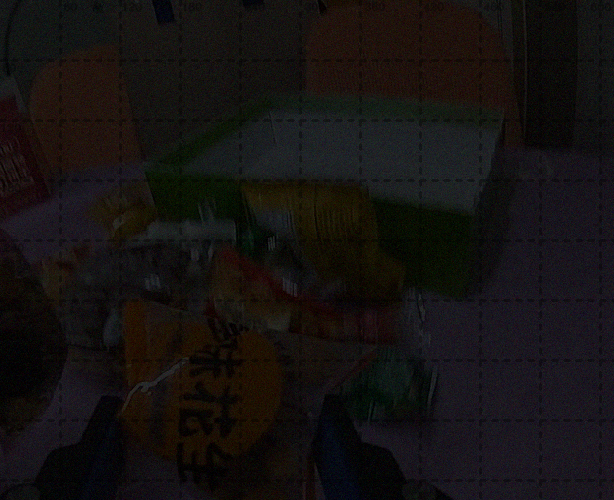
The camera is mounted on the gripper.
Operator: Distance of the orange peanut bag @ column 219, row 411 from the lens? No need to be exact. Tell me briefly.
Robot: 10cm.
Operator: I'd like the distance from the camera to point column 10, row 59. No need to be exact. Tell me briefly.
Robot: Depth: 118cm.
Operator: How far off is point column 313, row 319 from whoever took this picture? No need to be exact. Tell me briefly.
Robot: About 23cm from the camera.
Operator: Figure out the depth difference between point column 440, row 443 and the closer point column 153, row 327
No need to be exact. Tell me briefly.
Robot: It's 10cm deeper.
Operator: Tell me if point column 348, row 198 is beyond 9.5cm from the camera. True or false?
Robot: true
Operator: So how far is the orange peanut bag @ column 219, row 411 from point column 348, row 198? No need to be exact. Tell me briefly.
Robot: Roughly 16cm in a straight line.
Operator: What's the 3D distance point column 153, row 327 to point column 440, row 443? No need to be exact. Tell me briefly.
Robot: 16cm
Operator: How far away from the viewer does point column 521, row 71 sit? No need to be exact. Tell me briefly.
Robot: Maybe 98cm.
